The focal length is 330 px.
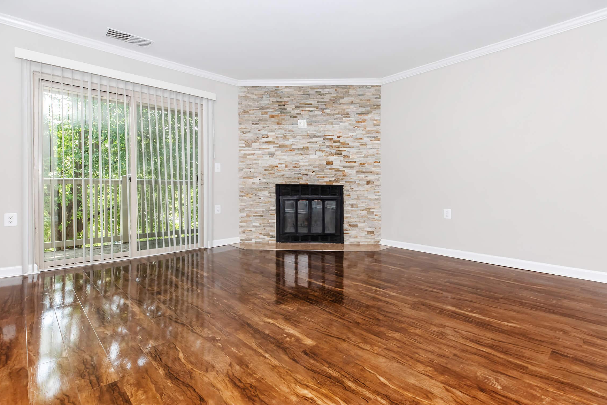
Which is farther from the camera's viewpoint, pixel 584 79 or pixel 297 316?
pixel 584 79

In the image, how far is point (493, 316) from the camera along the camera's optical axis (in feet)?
7.12

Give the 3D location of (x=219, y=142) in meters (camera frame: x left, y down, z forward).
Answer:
(1.17, -0.83, 4.65)

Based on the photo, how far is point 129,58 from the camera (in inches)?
148

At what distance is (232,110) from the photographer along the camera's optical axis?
480 centimetres

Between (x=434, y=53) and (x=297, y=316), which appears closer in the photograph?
(x=297, y=316)

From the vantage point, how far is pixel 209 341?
5.84 feet

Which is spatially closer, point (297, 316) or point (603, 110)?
point (297, 316)

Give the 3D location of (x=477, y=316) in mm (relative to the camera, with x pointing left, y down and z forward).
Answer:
(-1130, 739, 2174)

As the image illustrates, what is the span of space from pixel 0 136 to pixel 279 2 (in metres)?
2.73

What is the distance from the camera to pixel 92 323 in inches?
78.7

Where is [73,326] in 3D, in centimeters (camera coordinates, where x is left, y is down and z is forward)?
(136, 73, 196)

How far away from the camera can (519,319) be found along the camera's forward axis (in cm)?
212

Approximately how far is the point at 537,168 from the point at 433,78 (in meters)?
1.63

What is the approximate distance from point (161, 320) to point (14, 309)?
1.10 meters

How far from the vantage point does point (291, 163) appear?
15.9 ft

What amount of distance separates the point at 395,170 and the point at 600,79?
221 centimetres

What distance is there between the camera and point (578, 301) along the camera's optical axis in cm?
245

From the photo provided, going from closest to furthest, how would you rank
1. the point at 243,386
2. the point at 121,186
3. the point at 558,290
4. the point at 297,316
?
the point at 243,386 < the point at 297,316 < the point at 558,290 < the point at 121,186

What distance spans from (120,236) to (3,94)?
1.66 metres

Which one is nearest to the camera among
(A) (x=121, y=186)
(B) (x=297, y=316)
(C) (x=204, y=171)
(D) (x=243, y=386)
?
(D) (x=243, y=386)

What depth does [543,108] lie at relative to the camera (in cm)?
328

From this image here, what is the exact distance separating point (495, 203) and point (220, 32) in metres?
3.37
